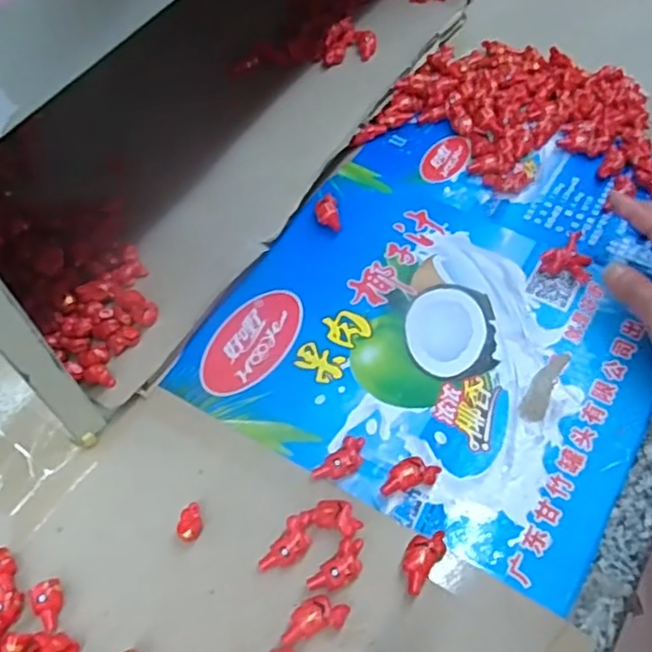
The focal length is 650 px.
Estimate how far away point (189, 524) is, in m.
0.381
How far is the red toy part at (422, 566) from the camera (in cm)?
36.9
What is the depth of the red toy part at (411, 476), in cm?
39.8
